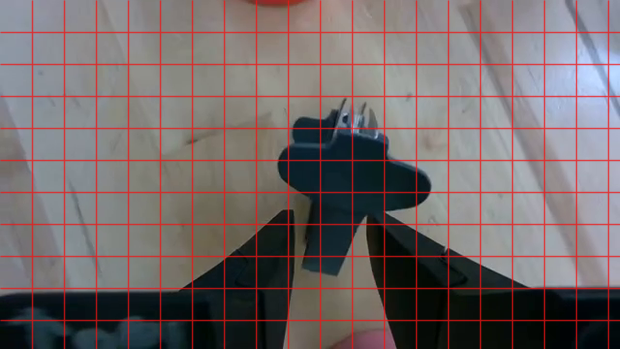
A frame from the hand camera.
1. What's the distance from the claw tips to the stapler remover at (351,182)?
3.0 cm.
